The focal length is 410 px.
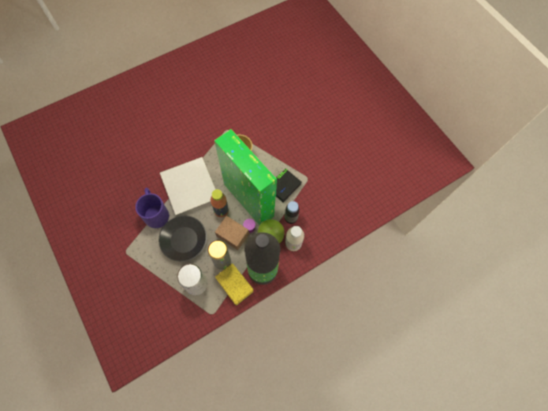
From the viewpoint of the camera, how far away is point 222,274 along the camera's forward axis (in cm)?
118.2

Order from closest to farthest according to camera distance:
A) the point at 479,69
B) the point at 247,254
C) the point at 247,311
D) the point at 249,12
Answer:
the point at 247,254 → the point at 479,69 → the point at 247,311 → the point at 249,12

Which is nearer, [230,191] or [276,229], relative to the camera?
[276,229]

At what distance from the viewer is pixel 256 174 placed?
102.6 cm

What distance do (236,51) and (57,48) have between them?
4.996ft

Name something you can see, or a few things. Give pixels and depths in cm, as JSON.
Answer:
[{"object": "mug", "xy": [151, 208], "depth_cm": 128.5}, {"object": "box", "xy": [286, 184], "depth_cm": 129.9}, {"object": "can", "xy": [219, 254], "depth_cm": 110.5}]

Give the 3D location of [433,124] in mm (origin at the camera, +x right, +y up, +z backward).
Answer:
(555, 283, -1426)

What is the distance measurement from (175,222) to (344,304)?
1.020m

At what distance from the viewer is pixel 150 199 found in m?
1.236

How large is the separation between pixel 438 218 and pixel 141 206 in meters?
1.517

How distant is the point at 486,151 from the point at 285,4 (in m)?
0.941

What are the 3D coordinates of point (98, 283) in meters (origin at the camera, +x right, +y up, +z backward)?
(-0.512, -0.227, -1.205)

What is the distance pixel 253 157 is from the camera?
3.422ft

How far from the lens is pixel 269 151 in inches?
54.04

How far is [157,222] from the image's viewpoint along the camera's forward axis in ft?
4.006

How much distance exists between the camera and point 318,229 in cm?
127.9

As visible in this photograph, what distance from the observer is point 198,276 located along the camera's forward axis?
43.08 inches

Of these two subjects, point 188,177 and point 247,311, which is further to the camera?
point 247,311
